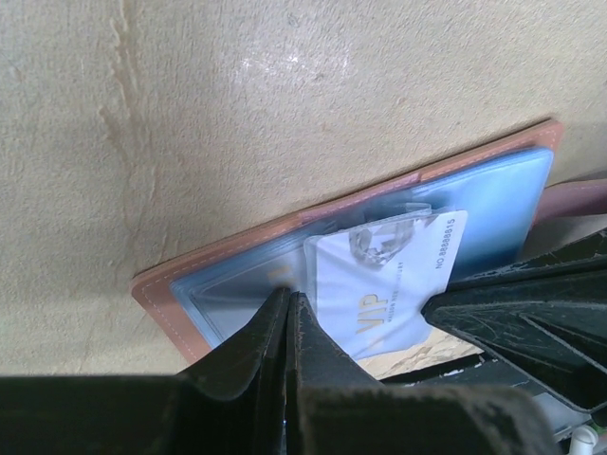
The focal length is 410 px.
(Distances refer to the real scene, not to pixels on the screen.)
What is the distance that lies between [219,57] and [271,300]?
0.240 feet

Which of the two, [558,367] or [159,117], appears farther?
[558,367]

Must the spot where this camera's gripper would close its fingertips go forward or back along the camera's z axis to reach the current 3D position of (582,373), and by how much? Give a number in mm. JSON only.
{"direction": "forward", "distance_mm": 20}

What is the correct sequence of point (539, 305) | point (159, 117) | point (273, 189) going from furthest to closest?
point (539, 305), point (273, 189), point (159, 117)

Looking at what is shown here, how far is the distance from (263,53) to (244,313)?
91mm

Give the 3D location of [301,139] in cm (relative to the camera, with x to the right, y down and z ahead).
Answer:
(-0.1, -2.5, 11.5)

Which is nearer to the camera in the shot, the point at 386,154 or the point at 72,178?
the point at 72,178

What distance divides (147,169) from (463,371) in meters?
0.288

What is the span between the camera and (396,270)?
0.157m

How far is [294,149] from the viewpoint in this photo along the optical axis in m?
0.116

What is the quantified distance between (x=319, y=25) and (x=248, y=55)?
0.018 metres

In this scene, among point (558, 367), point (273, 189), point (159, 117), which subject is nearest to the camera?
point (159, 117)

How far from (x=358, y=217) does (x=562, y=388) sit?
4.63 inches

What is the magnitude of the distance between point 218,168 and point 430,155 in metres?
0.071

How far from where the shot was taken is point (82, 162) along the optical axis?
0.098 metres

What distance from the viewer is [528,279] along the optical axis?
0.519 ft

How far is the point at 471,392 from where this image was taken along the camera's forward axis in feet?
0.105

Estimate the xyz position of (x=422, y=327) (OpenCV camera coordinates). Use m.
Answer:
(0.057, 0.048, 0.193)

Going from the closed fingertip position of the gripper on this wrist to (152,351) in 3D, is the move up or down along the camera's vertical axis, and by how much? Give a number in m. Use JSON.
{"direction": "down", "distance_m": 0.022}

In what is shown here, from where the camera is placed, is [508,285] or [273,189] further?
[508,285]

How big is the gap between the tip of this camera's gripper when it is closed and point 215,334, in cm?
3.2

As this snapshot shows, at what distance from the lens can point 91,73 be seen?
0.280ft

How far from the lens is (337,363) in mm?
82

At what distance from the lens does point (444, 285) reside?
17.4cm

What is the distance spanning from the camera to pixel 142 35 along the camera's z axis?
84 millimetres

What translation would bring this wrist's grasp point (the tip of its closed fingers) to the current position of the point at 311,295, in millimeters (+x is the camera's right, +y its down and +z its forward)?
(8, 0, 5)

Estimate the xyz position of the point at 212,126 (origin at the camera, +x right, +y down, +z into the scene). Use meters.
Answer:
(-0.023, -0.025, 0.103)
